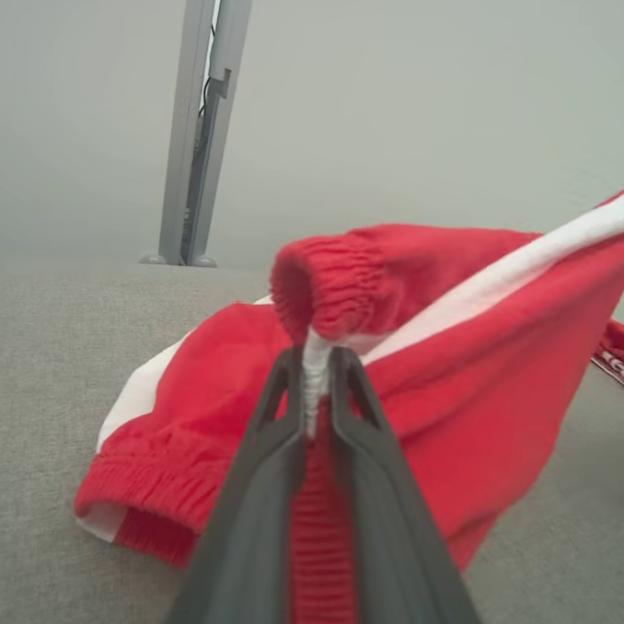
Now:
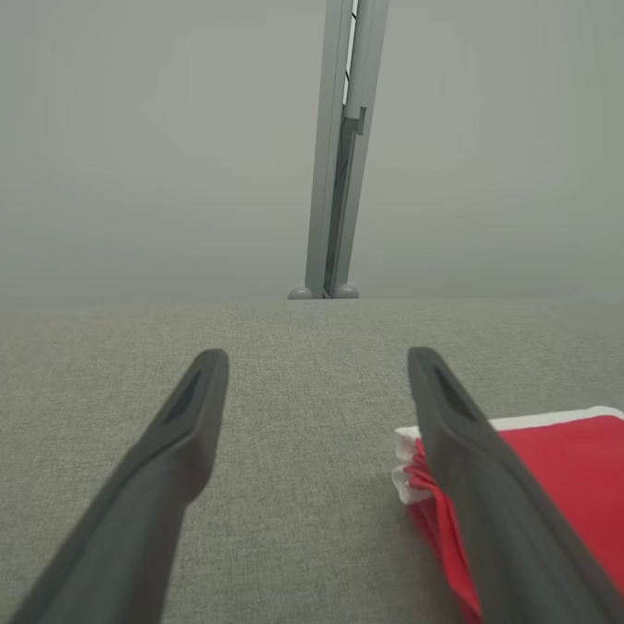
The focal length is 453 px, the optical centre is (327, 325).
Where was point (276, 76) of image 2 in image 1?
[132, 16]
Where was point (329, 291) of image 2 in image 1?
[185, 260]
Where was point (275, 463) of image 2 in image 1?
[87, 434]
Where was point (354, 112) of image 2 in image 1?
[219, 73]
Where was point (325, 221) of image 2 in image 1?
[182, 185]
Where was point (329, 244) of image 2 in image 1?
[186, 211]
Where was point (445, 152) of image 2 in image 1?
[310, 130]
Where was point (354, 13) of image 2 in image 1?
out of view
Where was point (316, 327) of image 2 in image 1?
[156, 292]
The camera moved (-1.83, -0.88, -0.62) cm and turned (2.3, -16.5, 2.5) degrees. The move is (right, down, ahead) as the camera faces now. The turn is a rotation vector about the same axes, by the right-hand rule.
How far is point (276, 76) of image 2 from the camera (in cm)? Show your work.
Same point in image 1: (132, 16)
Lens distortion: too large to triangulate
Depth ≈ 55.7 cm
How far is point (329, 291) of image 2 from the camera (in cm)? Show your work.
Same point in image 1: (185, 260)
Lens distortion: small
Corrected for the turn = (185, 260) rotated by (-2.3, 16.5, -2.5) degrees = (318, 284)
Parallax in x = 318 − 329 = -11 px
Pixels from centre = 318 − 327 = -9 px
Depth = (focal length × move right − pixels from centre × move ahead) / parallax = (453 × (-1.83) − (-9) × (-0.62)) / (-11) = (-828.99 − 5.58) / (-11) = -834.57 / (-11) = 75.9 cm
